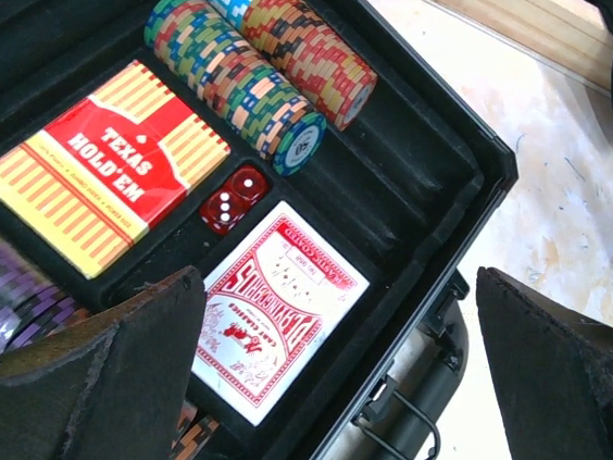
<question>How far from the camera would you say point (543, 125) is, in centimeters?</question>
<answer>35.3</answer>
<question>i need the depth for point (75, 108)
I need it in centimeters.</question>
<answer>22.6</answer>
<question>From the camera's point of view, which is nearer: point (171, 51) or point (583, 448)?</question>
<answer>point (583, 448)</answer>
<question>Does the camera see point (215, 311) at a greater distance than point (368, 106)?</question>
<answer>nope</answer>
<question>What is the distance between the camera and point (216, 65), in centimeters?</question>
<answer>23.5</answer>
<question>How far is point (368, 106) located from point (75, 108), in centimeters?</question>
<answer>16.3</answer>
